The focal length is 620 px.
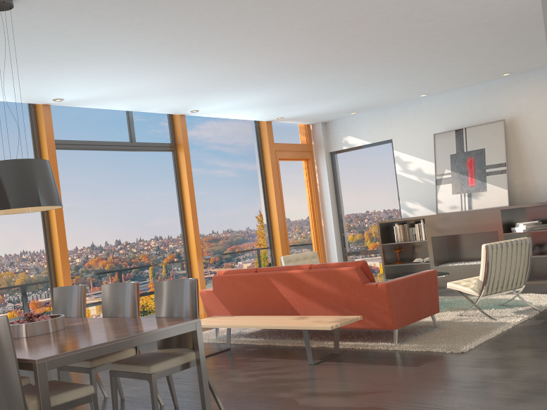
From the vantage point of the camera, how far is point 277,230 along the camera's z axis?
11022 millimetres

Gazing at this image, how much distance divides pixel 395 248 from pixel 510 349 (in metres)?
5.65

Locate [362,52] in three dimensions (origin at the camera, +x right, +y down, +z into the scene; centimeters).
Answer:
(102, -176, 723)

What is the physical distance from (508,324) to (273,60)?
150 inches

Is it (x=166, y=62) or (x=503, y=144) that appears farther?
(x=503, y=144)

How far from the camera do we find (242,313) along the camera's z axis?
6981 mm

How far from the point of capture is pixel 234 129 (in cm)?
1073

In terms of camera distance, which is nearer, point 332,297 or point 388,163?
point 332,297

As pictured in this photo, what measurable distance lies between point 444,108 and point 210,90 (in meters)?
4.22

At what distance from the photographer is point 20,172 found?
4381mm

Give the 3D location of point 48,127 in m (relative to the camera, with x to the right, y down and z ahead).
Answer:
(-2.83, -0.97, 7.97)

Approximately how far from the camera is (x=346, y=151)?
11.8 meters

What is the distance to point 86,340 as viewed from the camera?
3834mm

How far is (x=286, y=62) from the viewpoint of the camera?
23.9 feet

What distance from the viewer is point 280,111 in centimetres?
1032

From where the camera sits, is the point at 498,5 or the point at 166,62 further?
the point at 166,62

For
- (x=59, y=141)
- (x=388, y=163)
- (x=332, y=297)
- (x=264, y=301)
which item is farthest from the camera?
(x=388, y=163)

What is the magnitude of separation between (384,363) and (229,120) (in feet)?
20.7

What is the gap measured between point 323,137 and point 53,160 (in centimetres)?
547

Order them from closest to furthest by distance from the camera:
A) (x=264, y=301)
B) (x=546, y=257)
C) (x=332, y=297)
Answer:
(x=332, y=297)
(x=264, y=301)
(x=546, y=257)

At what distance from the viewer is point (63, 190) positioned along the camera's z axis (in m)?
8.23

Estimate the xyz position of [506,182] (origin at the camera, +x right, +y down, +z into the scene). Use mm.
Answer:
(3542, -337, 9404)

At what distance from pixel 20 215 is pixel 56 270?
810 millimetres
